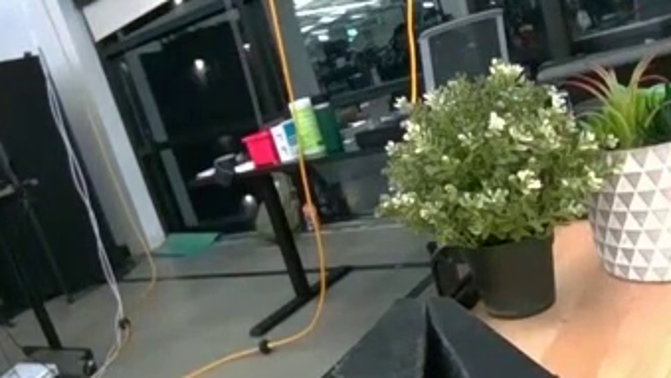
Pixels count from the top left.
What's the as-the-crow-flies distance from the surface at x=258, y=88 to the surface at x=286, y=153?
(A) 1.62m
(B) 3.23m
(A) 1.62m
What's the as-the-crow-flies distance from the surface at x=185, y=285 to the surface at x=252, y=58?
(A) 1.49m
(B) 0.69m
(A) 1.49m
What's the as-the-crow-flies distance from the surface at x=76, y=236 to the surface at x=187, y=311?
(A) 0.31m
(B) 0.95m
(C) 0.65m
(D) 0.45m
(B) 0.95m
what is distance of the surface at x=286, y=153 to the camera
(A) 1.18m
(B) 5.40m
(C) 2.52m
(C) 2.52m
